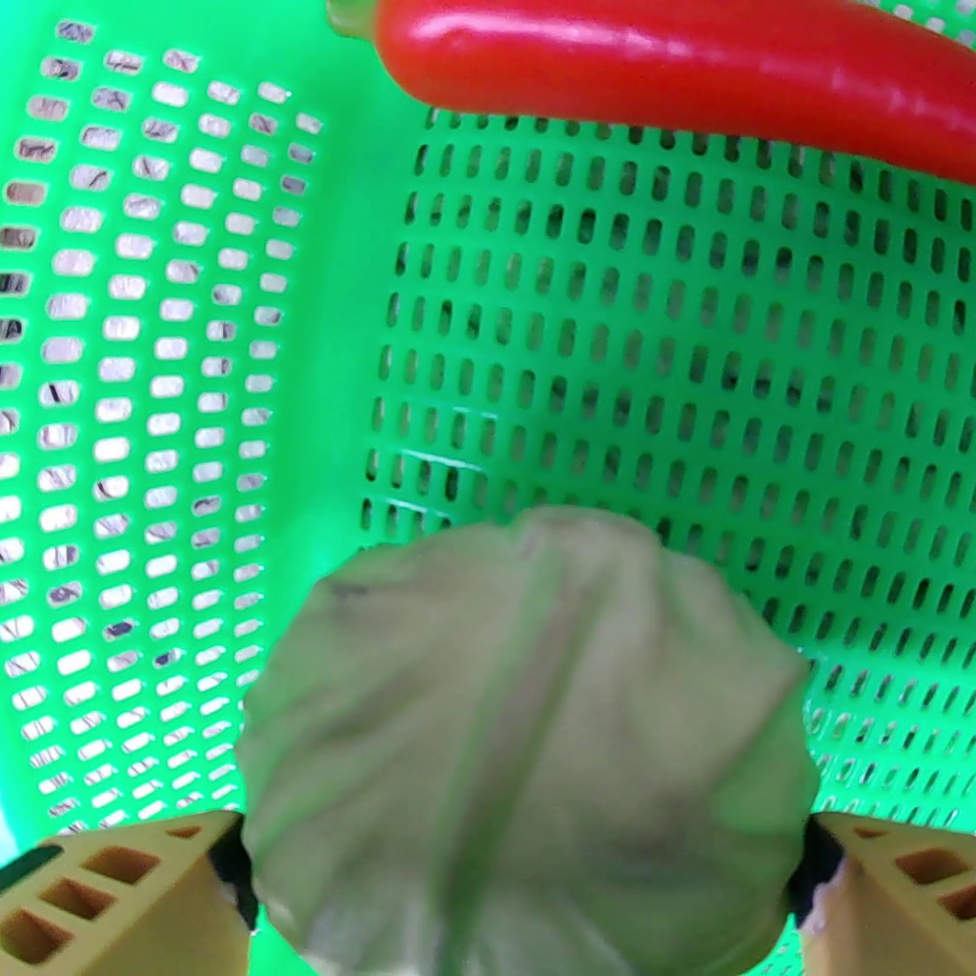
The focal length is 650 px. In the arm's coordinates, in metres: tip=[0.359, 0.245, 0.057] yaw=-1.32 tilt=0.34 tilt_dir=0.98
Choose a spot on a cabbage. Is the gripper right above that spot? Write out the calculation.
Cabbage: at (524, 743)
Where the gripper would land: (545, 811)
Offset right in the picture ≈ 0.001 m
Offset up in the picture ≈ 0.023 m
Picture right, in the arm's axes = (cos(yaw), sin(yaw)) = (cos(-1.32), sin(-1.32)) = (0.248, -0.969)
Picture up, in the arm's axes = (-sin(yaw), cos(yaw)) = (0.969, 0.248)
Move = offset right * picture right + offset up * picture up = 0.001 * (0.248, -0.969) + 0.023 * (0.969, 0.248) = (0.023, 0.005) m
Target = tip + move = (0.359, 0.245) + (0.023, 0.005) = (0.382, 0.250) m
Length of the move = sqrt(0.023^2 + 0.005^2) = 0.024 m
Lined up (within 0.02 m)? 0.024 >= 0.02, so no
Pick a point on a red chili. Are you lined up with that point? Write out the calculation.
Red chili: at (744, 85)
Where the gripper would land: (545, 811)
Offset right in the picture ≈ 0.028 m
Offset up in the picture ≈ 0.114 m
Picture right, in the arm's axes = (cos(yaw), sin(yaw)) = (cos(-1.32), sin(-1.32)) = (0.248, -0.969)
Picture up, in the arm's axes = (-sin(yaw), cos(yaw)) = (0.969, 0.248)
Move = offset right * picture right + offset up * picture up = 0.028 * (0.248, -0.969) + 0.114 * (0.969, 0.248) = (0.117, 0.001) m
Target = tip + move = (0.359, 0.245) + (0.117, 0.001) = (0.476, 0.246) m
Length of the move = sqrt(0.117^2 + 0.001^2) = 0.117 m
Lined up (within 0.02 m)? 0.117 >= 0.02, so no
